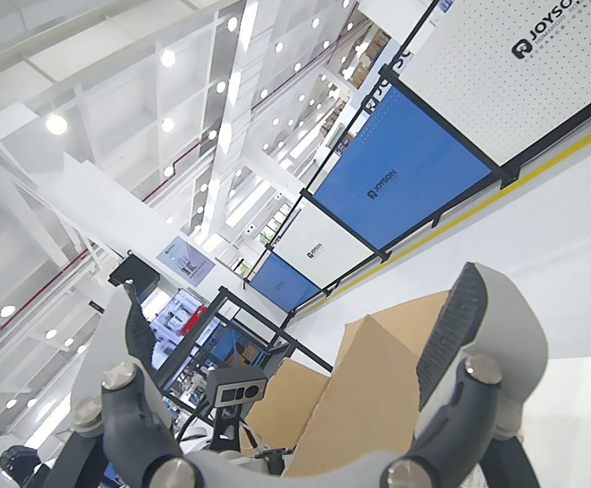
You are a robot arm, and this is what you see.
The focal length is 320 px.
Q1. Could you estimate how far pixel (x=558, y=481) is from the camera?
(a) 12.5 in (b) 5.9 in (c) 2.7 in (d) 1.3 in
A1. (a)

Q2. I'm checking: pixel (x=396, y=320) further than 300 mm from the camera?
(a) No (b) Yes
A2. (b)

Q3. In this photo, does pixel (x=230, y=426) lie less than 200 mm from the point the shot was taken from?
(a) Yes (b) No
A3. (b)

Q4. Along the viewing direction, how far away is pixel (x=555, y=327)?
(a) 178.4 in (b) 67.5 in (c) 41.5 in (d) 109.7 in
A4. (c)

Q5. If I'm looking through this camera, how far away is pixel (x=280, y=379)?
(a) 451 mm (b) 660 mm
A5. (b)

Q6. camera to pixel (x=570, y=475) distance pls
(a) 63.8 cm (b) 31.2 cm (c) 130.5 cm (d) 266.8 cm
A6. (b)

